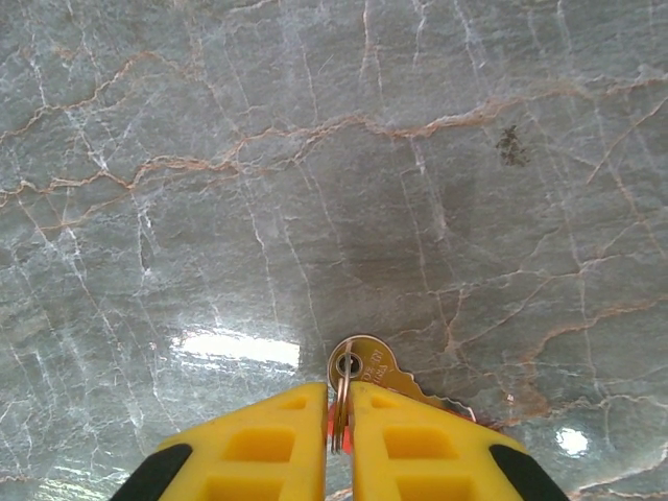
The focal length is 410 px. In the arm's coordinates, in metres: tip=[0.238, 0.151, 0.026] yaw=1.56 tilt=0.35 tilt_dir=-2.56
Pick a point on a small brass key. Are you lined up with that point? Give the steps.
Small brass key: at (362, 366)
Where the gripper would land: (349, 375)
Gap right in the picture ≈ 0.003 m
Gap up in the picture ≈ 0.003 m
Picture right, in the arm's axes = (cos(yaw), sin(yaw)) = (cos(1.56), sin(1.56)) = (0.011, 1.000)
Picture up, in the arm's axes = (-sin(yaw), cos(yaw)) = (-1.000, 0.011)
Move = gap right * picture right + gap up * picture up = 0.003 * (0.011, 1.000) + 0.003 * (-1.000, 0.011) = (-0.003, 0.003) m
Goal = tip + move = (0.238, 0.151) + (-0.003, 0.003) = (0.235, 0.154) m
Distance to move = sqrt((-0.003)^2 + 0.003^2) = 0.004 m
Lined up (within 0.02 m)? 0.004 < 0.02, so yes
